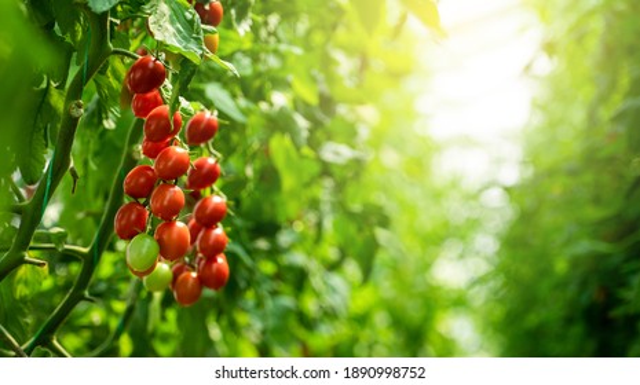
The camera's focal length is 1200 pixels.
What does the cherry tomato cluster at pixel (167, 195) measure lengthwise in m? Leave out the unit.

0.24

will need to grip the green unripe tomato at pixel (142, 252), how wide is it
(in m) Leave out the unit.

0.03

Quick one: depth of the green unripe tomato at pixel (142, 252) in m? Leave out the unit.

1.10

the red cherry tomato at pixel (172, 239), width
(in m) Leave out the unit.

0.03

